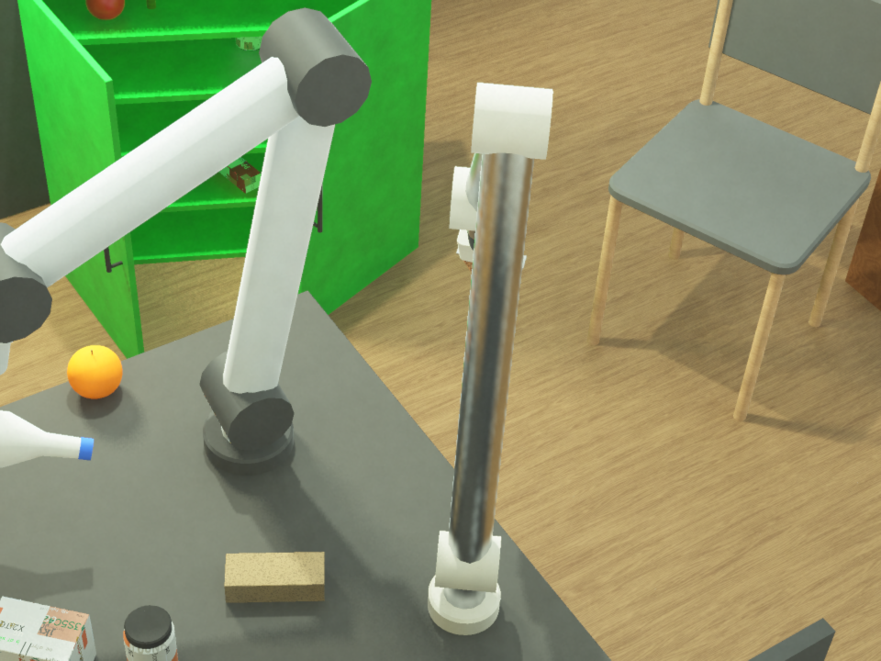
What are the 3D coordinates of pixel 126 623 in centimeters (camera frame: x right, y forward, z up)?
(-40.2, 197.3, -37.5)

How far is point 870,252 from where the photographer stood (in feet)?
11.88

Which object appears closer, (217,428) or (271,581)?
(271,581)

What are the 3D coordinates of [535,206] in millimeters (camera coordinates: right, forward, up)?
(240, 3886, 314)

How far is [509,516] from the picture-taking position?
316.2 cm

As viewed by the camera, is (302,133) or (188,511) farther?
(188,511)

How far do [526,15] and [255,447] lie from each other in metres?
2.55

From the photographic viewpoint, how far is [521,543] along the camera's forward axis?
10.218 feet

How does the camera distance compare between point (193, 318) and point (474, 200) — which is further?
point (193, 318)

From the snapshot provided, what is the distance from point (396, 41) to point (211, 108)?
1.39 m

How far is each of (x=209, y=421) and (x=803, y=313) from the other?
5.899 feet

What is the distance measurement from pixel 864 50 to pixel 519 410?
41.14 inches

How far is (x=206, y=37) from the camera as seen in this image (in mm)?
3251

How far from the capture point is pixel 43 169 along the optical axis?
12.205 feet

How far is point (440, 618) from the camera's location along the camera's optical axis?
2108 mm

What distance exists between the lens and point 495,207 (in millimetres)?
1731

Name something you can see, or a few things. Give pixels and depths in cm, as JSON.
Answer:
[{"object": "box", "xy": [274, 576], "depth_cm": 212.4}]

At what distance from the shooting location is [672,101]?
13.917 ft
